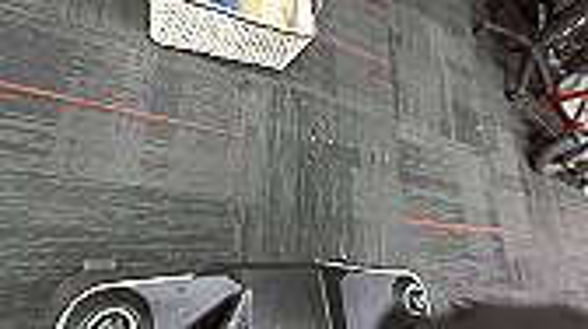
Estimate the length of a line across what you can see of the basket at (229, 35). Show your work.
Real size ≈ 40.5 cm
Endpoints: (152, 35), (313, 35)
Apparent size = 313 - 152 = 161 px
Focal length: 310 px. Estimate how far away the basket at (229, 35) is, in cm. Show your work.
Depth = focal length × real size / apparent size = 310 × 40.5 / 161 = 78.0 cm
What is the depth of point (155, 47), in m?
0.791
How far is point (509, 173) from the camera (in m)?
1.573
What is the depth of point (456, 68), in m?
1.561
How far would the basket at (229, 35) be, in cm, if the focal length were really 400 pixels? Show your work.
Depth = focal length × real size / apparent size = 400 × 40.5 / 161 = 100.6 cm
